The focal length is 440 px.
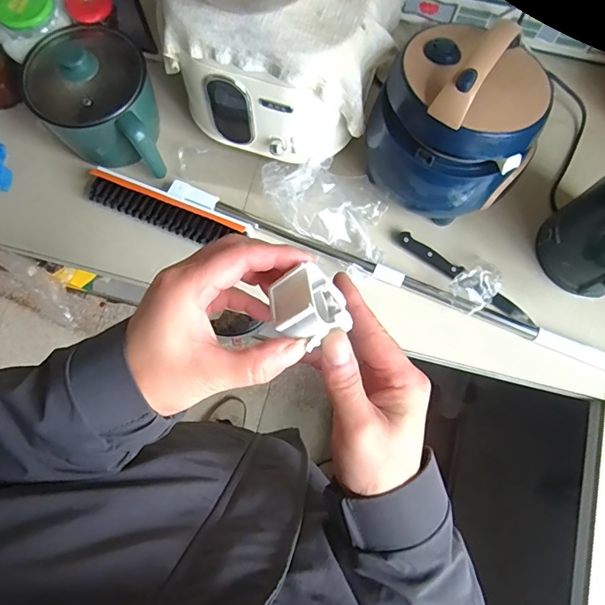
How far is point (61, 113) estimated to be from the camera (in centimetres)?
66.1

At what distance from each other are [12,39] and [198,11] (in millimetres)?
322

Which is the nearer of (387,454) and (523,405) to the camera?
(387,454)

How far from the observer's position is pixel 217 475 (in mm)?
310

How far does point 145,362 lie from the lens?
9.54 inches

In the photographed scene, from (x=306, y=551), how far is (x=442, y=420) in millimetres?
1184

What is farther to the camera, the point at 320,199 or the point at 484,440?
the point at 484,440

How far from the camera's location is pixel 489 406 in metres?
1.276

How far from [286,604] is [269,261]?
0.187 m

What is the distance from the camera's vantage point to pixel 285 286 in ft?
0.894

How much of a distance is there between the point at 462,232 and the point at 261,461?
49.6 centimetres

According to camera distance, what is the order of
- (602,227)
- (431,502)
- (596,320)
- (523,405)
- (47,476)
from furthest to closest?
(523,405), (596,320), (602,227), (431,502), (47,476)

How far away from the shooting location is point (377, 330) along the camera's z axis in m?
0.283

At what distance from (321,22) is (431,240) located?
0.340 metres

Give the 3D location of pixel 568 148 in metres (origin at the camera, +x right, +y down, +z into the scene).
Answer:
(0.436, -0.253, 0.722)

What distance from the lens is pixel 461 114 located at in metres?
0.481

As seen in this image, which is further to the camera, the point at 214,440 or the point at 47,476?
the point at 214,440

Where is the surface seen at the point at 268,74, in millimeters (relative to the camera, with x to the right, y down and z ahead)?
(-40, -269, 519)

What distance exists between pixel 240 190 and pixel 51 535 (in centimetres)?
58.0

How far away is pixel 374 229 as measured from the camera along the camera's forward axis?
681 mm

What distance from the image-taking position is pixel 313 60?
1.652 feet

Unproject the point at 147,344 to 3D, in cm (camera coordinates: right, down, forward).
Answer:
(-8.5, 2.3, 24.2)

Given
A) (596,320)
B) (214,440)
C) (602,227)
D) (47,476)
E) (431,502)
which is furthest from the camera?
(596,320)
